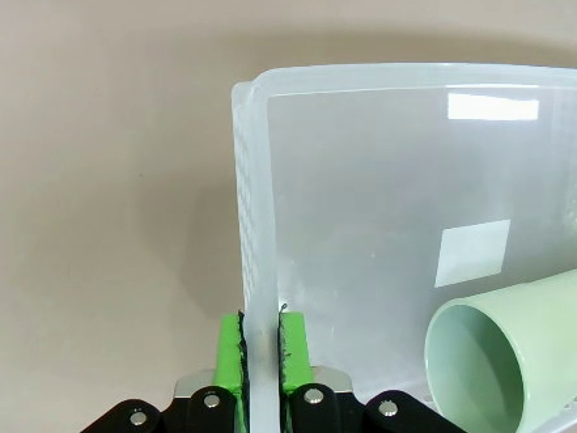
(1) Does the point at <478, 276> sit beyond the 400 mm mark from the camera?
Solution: no
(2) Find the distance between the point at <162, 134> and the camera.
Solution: The distance from the camera to the point at <162, 134> is 24.3 cm.
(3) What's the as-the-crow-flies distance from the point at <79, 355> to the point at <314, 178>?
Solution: A string stretched from the point at <79, 355> to the point at <314, 178> would measure 20.3 cm.
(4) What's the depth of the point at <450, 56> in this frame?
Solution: The point at <450, 56> sits 24.3 cm from the camera.
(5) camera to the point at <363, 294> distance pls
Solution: The z-distance from the camera to the point at <363, 294> is 24.7 cm.
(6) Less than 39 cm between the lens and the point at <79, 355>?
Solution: yes
